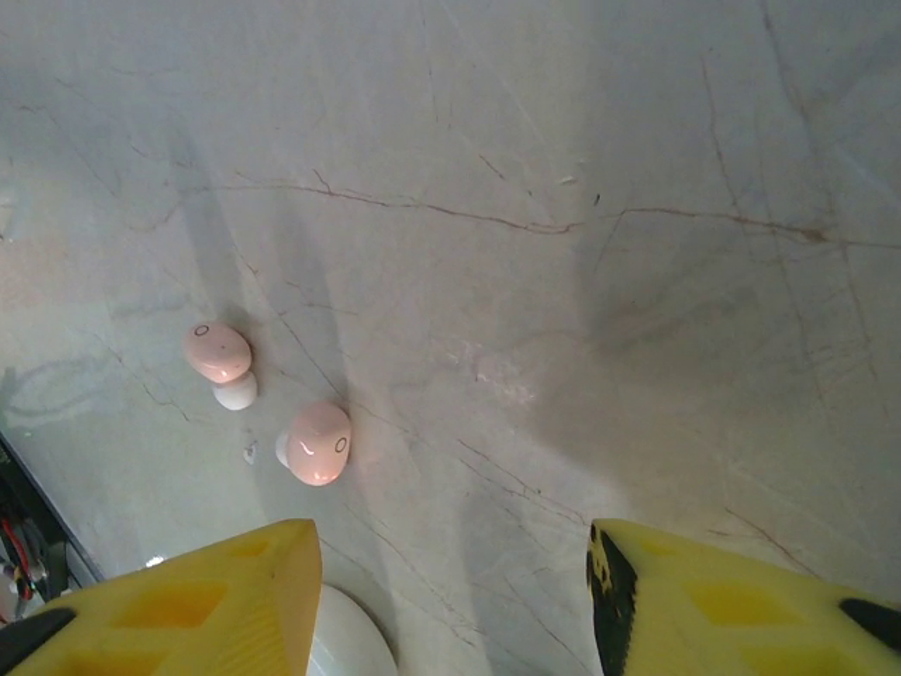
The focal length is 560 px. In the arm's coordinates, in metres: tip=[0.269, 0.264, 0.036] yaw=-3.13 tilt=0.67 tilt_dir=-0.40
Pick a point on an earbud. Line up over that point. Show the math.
Earbud: at (217, 351)
Going straight down, the gripper lands at: (525, 490)
Error right in the image ≈ -0.093 m
Error up in the image ≈ 0.019 m
Image right, in the arm's axes = (cos(yaw), sin(yaw)) = (cos(-3.13), sin(-3.13)) = (-1.000, -0.012)
Image up, in the arm's axes = (-sin(yaw), cos(yaw)) = (0.012, -1.000)
Move = error right · image right + error up · image up = -0.093 · (-1.000, -0.012) + 0.019 · (0.012, -1.000) = (0.093, -0.018) m
Target = tip + move = (0.269, 0.264) + (0.093, -0.018) = (0.362, 0.246) m
Length of the move = √(0.093² + (-0.018)²) = 0.095 m
Lined up before moving (within 0.02 m)? 0.095 ≥ 0.02, so no
